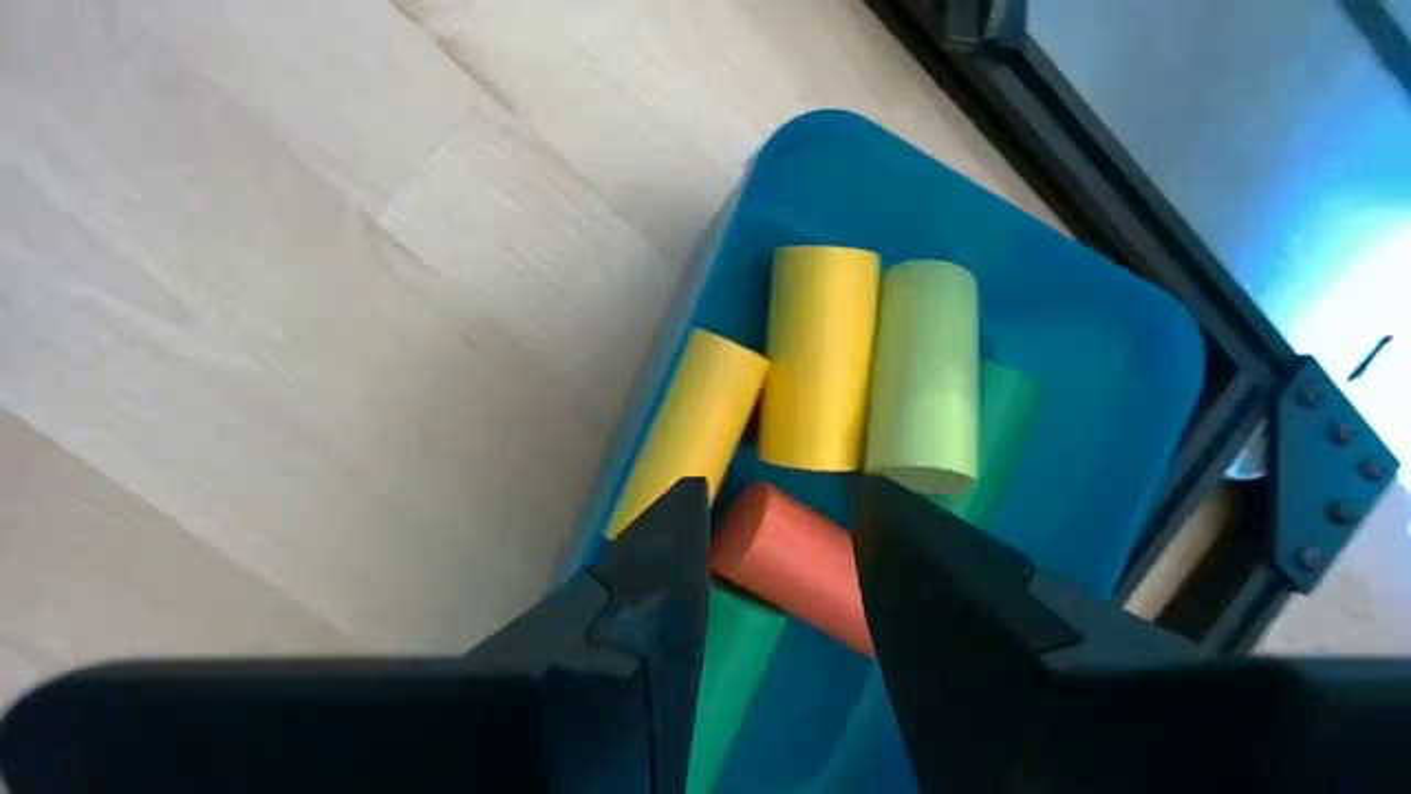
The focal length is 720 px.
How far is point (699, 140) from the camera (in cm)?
21.2
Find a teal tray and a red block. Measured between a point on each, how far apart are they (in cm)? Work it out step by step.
Teal tray: pixel (1103, 420), depth ≈ 19.5 cm
Red block: pixel (796, 561), depth ≈ 19.7 cm
Difference across the image ≈ 9.2 cm
Depth difference = 19.7 − 19.5 = 0.2 cm
Straight-line distance = √(difference across the image² + depth difference²) = √(9.2² + 0.2²) = 9.2 cm
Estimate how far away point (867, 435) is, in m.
0.20
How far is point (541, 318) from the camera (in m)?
0.20
